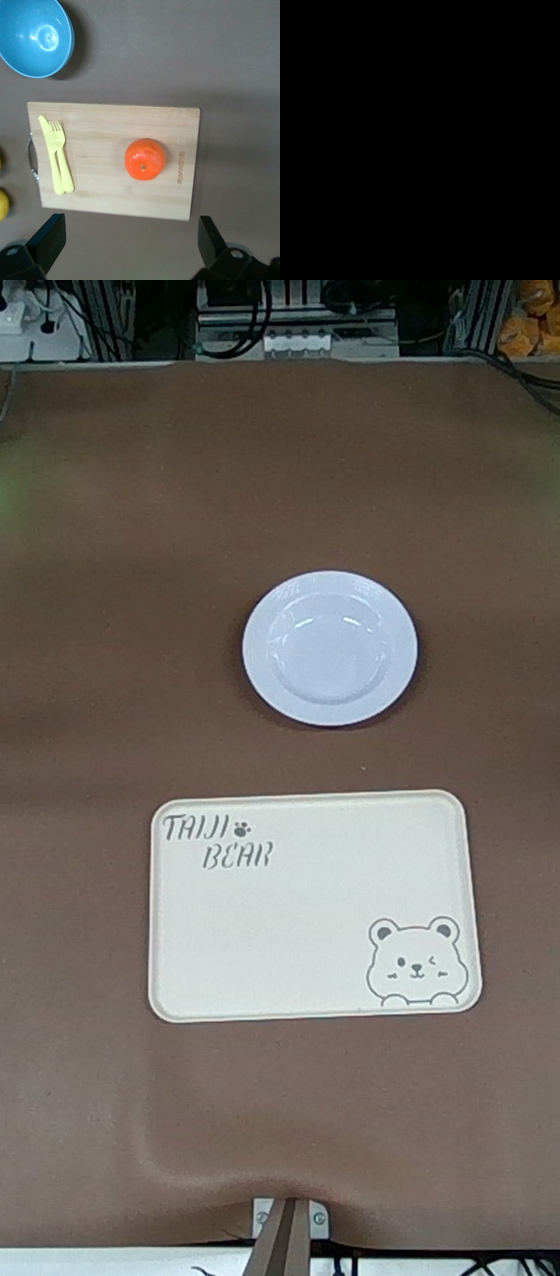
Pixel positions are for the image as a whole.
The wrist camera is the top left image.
Does the TCP fall short of the board at (104, 192) after 0.1 meters along its heading?
yes
Lateral shift needed to align the end effector with the board at (104, 192) in m? Reply in plain English.
Should be 0.079 meters to the left.
